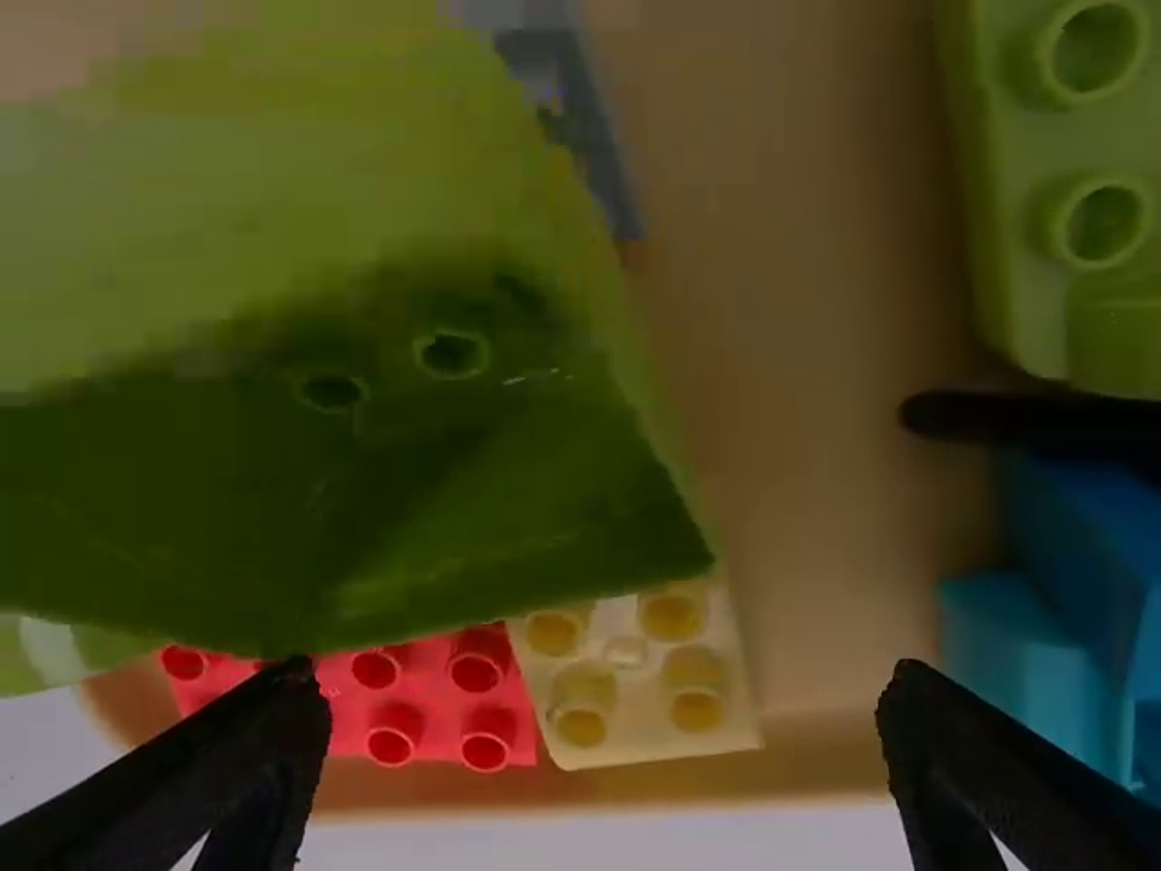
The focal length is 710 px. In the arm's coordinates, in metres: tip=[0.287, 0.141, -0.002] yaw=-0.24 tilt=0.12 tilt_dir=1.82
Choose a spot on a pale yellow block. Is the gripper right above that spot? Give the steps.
Pale yellow block: at (634, 677)
Spot straight below the gripper: (602, 657)
Offset right in the picture ≈ 0.004 m
Offset up in the picture ≈ -0.003 m
Picture right, in the arm's axes = (cos(yaw), sin(yaw)) = (cos(-0.24), sin(-0.24)) = (0.971, -0.238)
Picture up, in the arm's axes = (-sin(yaw), cos(yaw)) = (0.238, 0.971)
Move = offset right × picture right + offset up × picture up = 0.004 × (0.971, -0.238) + (-0.003) × (0.238, 0.971) = (0.003, -0.004) m
New position = tip + move = (0.287, 0.141) + (0.003, -0.004) = (0.290, 0.137) m
Distance to move = √(0.003² + (-0.004)²) = 0.005 m
Lined up (within 0.02 m)? 0.005 < 0.02, so yes
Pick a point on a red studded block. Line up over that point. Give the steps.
Red studded block: at (421, 690)
Spot straight below the gripper: (602, 657)
Offset right in the picture ≈ -0.031 m
Offset up in the picture ≈ -0.013 m
Picture right, in the arm's axes = (cos(yaw), sin(yaw)) = (cos(-0.24), sin(-0.24)) = (0.971, -0.238)
Picture up, in the arm's axes = (-sin(yaw), cos(yaw)) = (0.238, 0.971)
Move = offset right × picture right + offset up × picture up = -0.031 × (0.971, -0.238) + (-0.013) × (0.238, 0.971) = (-0.033, -0.005) m
New position = tip + move = (0.287, 0.141) + (-0.033, -0.005) = (0.254, 0.136) m
Distance to move = √((-0.033)² + (-0.005)²) = 0.033 m
Lined up before the move (within 0.02 m)? 0.033 ≥ 0.02, so no
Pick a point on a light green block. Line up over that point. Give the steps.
Light green block: at (1062, 182)
Spot straight below the gripper: (602, 657)
Offset right in the picture ≈ 0.047 m
Offset up in the picture ≈ 0.065 m
Picture right, in the arm's axes = (cos(yaw), sin(yaw)) = (cos(-0.24), sin(-0.24)) = (0.971, -0.238)
Picture up, in the arm's axes = (-sin(yaw), cos(yaw)) = (0.238, 0.971)
Move = offset right × picture right + offset up × picture up = 0.047 × (0.971, -0.238) + 0.065 × (0.238, 0.971) = (0.061, 0.052) m
New position = tip + move = (0.287, 0.141) + (0.061, 0.052) = (0.348, 0.193) m
Distance to move = √(0.061² + 0.052²) = 0.080 m
Lined up before the move (within 0.02 m)? 0.080 ≥ 0.02, so no
